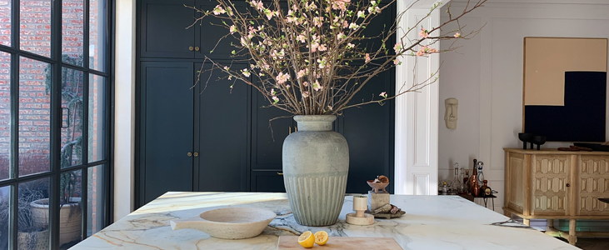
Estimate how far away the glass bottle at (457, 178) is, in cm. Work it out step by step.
Endpoints: (457, 162), (457, 193)
Real span ~ 33.4 cm
Apparent span = 193 - 162 = 31 px
Focal length ~ 420 px
Distance = focal length * real span / apparent span = 420 * 33.4 / 31 = 452.5 cm
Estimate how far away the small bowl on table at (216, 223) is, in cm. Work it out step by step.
Endpoints: (169, 222), (270, 222)
Real span ~ 28.6 cm
Apparent span = 270 - 169 = 101 px
Distance = focal length * real span / apparent span = 420 * 28.6 / 101 = 118.9 cm
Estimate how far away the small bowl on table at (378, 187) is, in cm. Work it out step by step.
Endpoints: (366, 182), (389, 184)
Real span ~ 8.4 cm
Apparent span = sqrt((389 - 366)**2 + (184 - 182)**2) = 23 px
Distance = focal length * real span / apparent span = 420 * 8.4 / 23 = 153.4 cm
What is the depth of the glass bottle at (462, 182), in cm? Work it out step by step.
Endpoints: (463, 168), (461, 193)
Real span ~ 27.1 cm
Apparent span = sqrt((463 - 461)**2 + (193 - 168)**2) = 25 px
Distance = focal length * real span / apparent span = 420 * 27.1 / 25 = 455.3 cm
